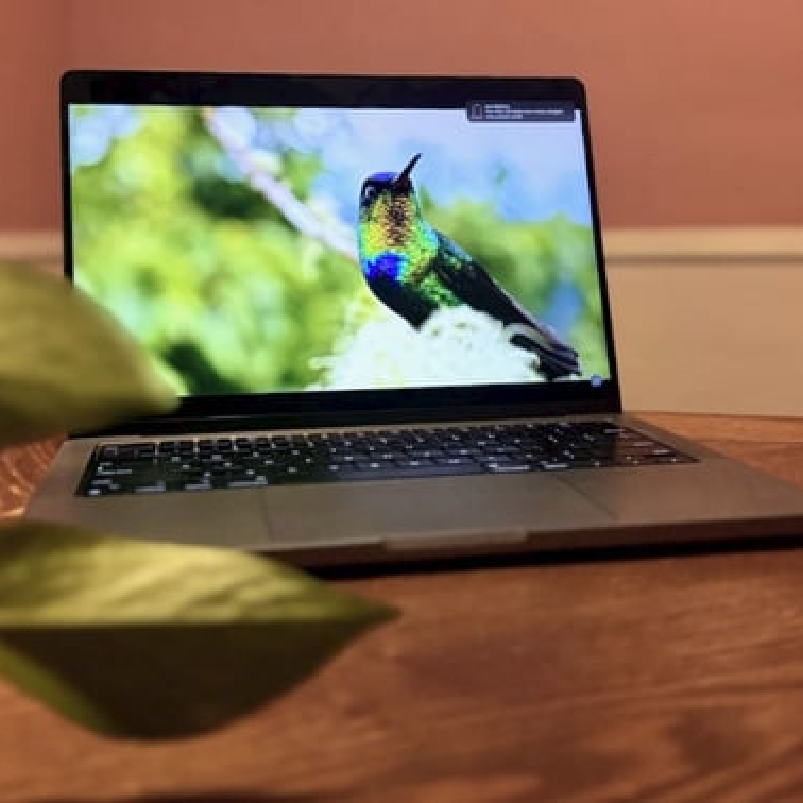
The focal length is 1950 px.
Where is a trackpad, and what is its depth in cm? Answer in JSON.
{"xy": [428, 508], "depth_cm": 75.1}
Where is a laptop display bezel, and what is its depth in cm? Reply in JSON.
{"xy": [349, 96], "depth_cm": 96.7}
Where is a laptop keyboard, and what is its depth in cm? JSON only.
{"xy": [368, 455], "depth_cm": 84.0}
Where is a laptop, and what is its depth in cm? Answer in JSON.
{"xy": [372, 328], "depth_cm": 93.8}
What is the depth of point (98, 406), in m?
0.510
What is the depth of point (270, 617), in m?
0.523
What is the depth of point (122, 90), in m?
0.934
